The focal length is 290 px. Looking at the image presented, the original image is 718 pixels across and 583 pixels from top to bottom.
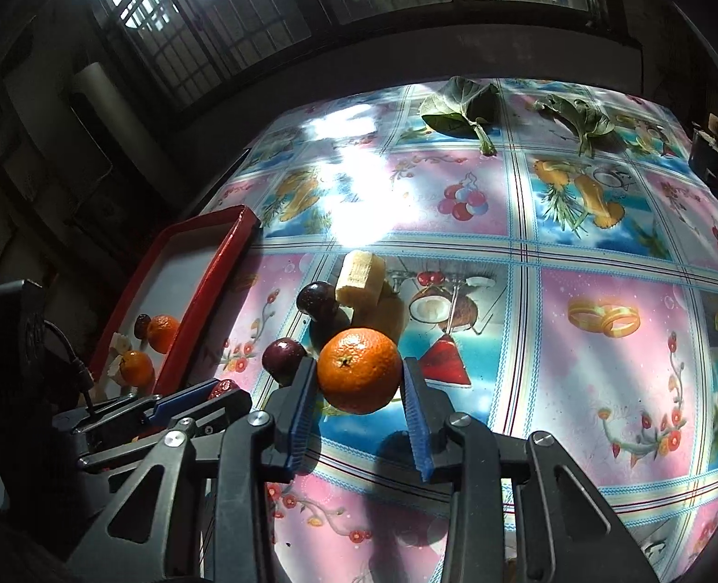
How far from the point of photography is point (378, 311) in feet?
0.58

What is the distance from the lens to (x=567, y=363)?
4.58 inches

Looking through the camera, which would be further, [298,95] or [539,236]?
[298,95]

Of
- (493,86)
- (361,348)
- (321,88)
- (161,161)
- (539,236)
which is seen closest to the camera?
(361,348)

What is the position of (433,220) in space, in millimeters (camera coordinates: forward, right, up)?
(204, 56, 53)

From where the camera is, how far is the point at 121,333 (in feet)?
0.91

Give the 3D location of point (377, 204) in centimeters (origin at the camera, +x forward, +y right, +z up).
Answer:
(23.7, 1.6, 7.5)

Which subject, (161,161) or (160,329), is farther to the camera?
(161,161)

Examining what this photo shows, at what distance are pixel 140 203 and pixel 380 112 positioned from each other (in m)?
1.67

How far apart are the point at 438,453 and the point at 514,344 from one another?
9.2 centimetres

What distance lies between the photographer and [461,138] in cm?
26.5

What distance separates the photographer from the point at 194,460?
0.200 feet

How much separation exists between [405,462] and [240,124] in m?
1.70

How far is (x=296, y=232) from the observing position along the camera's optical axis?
0.26 m

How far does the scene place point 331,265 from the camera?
0.700ft

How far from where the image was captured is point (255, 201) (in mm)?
335

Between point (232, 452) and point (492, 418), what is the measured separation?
115 mm
